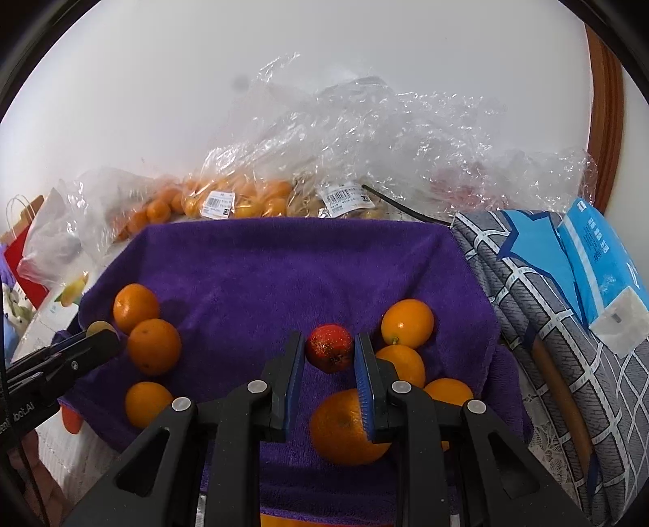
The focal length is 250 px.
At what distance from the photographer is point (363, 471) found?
0.095 metres

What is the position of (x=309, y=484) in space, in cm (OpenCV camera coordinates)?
(-0.9, 10.2, 9.1)

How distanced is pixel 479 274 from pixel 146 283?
1.011 feet

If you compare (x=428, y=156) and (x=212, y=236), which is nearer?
(x=212, y=236)

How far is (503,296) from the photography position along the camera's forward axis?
0.146 m

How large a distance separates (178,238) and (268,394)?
0.222 m

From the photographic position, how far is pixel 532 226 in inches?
7.33

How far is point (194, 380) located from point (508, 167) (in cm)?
43.9

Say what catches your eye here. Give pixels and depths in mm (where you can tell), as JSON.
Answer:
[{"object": "red-orange fruit", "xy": [329, 353], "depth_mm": 108}, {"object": "red paper bag", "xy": [17, 251]}, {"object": "printed price labels", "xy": [218, 202], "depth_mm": 286}, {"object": "purple towel", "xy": [260, 264], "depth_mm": 222}]

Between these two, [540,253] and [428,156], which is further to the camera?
[428,156]

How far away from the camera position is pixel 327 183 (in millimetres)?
261

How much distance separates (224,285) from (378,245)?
13.7cm

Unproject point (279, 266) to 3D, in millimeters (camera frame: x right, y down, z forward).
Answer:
(-43, -8, 217)

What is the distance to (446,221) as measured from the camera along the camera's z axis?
22.1 centimetres

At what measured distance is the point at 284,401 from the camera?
72 mm

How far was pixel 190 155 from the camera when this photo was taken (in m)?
0.337

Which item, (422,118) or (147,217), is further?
(147,217)

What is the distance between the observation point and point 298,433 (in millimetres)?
113
